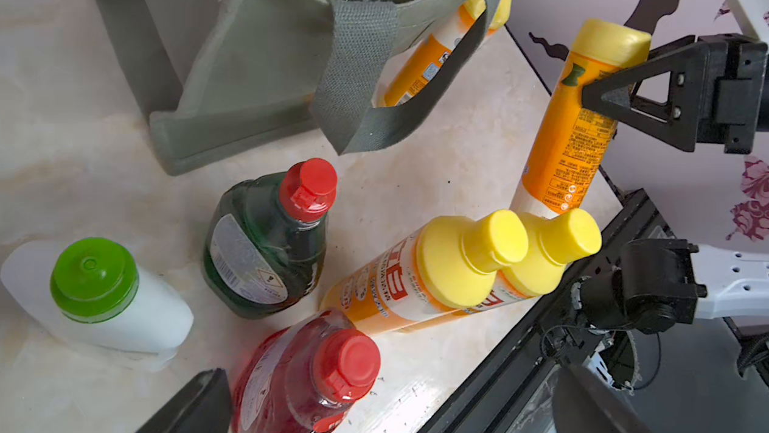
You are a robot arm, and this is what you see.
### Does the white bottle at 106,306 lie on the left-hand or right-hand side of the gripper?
left

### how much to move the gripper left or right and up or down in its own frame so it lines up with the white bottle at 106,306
4.6 in left; 1.4 in down

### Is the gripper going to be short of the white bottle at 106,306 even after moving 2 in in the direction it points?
yes

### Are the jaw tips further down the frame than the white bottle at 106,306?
yes

